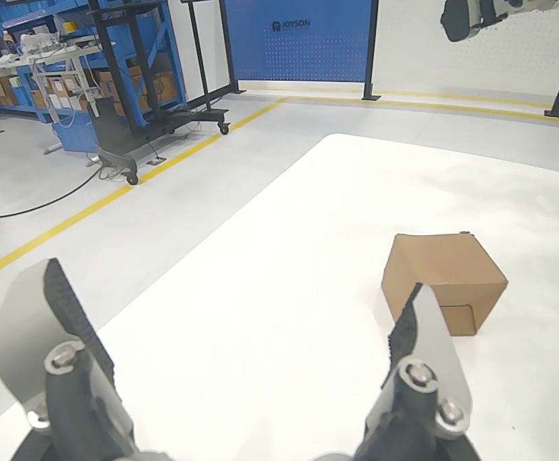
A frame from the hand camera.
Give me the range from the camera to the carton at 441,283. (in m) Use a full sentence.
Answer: The carton at 441,283 has a depth from the camera of 0.31 metres.
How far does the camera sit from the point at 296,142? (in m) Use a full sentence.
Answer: The point at 296,142 lies at roughly 2.49 metres from the camera.
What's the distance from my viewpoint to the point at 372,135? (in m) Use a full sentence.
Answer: The range from the camera to the point at 372,135 is 2.49 metres.
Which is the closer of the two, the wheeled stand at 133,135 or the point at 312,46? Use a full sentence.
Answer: Between the wheeled stand at 133,135 and the point at 312,46, the one that comes first in depth is the wheeled stand at 133,135.
